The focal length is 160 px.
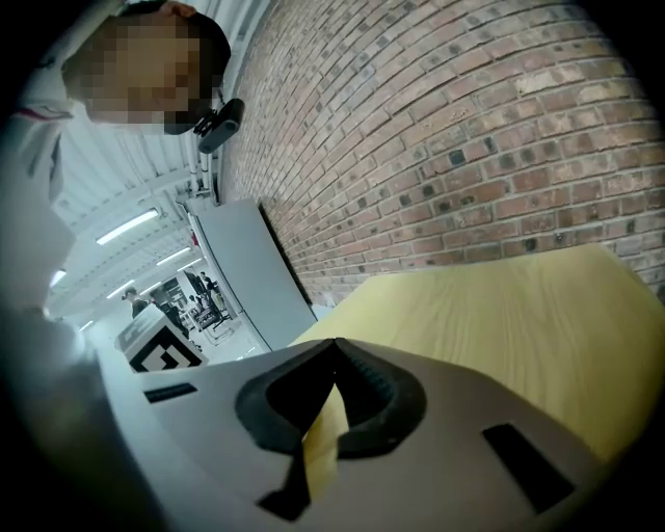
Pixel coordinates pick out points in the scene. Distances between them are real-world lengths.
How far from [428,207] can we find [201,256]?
18.125ft

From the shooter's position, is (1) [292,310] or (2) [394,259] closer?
(2) [394,259]

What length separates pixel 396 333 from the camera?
231 mm

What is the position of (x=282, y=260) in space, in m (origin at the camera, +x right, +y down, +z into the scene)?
(-0.464, -0.020, 1.346)

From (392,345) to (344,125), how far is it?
0.72 metres

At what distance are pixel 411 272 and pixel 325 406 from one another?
1.190ft

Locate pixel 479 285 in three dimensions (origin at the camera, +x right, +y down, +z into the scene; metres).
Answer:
(0.257, 0.040, 0.218)

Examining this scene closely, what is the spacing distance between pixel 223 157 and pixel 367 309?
2.46 meters

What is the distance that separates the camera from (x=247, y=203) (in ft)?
3.96

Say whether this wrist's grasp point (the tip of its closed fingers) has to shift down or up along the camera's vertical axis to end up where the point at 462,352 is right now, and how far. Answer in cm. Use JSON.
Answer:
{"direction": "down", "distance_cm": 5.3}

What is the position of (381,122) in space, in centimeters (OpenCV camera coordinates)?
(15.8, -46.9, 40.7)

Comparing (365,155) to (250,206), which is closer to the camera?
(365,155)

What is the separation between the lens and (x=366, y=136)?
0.47 meters

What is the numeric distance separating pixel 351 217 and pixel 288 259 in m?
0.90

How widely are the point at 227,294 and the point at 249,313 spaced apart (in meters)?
0.23

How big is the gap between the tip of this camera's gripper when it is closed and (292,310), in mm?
1352

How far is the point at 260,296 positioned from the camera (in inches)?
46.95

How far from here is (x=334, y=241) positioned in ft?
2.83

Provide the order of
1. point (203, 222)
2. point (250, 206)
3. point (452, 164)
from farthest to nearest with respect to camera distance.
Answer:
point (250, 206)
point (203, 222)
point (452, 164)

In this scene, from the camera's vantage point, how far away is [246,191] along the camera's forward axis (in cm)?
145.3

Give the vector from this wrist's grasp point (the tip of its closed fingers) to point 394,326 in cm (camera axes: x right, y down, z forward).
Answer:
(10.9, 5.7, 14.0)

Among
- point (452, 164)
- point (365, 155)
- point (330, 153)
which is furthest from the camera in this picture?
point (330, 153)

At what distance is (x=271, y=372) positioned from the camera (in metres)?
0.06

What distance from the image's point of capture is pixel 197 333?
3404 millimetres

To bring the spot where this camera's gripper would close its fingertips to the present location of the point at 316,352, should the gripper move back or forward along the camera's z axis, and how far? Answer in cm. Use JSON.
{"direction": "back", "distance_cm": 2.0}

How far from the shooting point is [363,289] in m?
0.45
